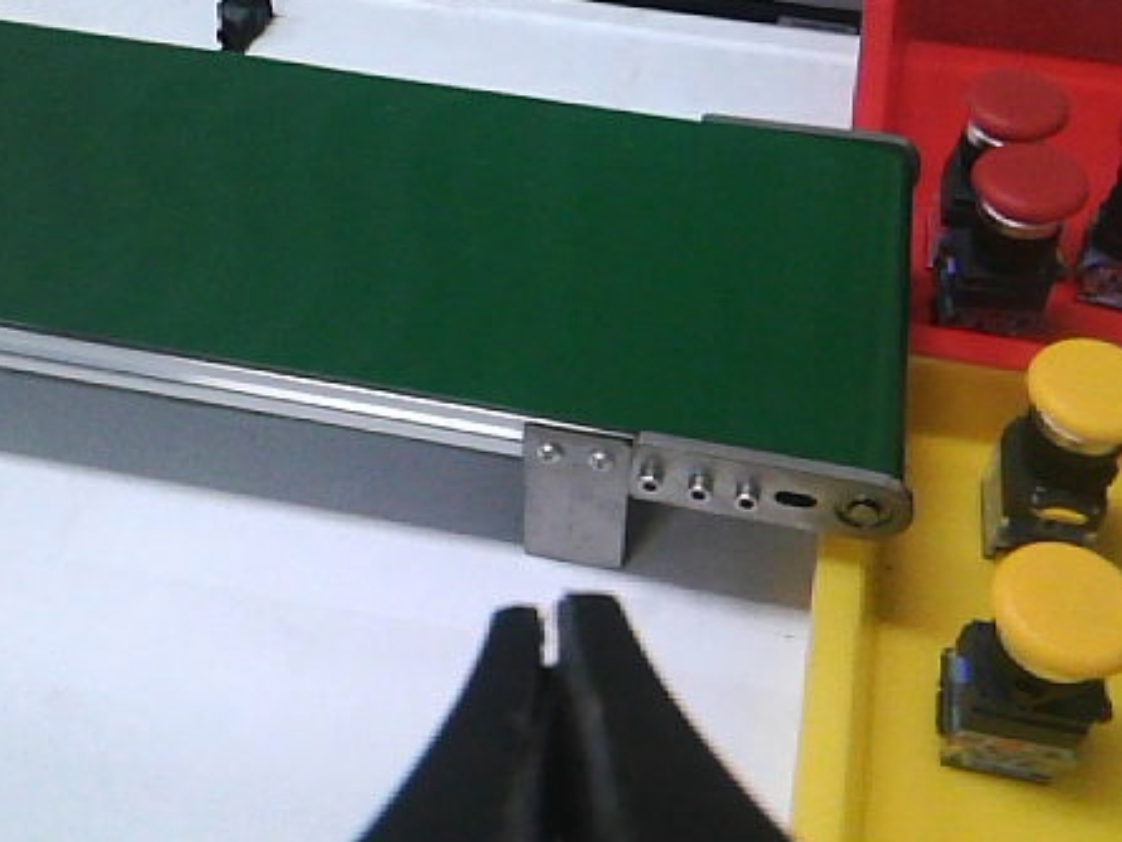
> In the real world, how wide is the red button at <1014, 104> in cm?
approximately 3.4 centimeters
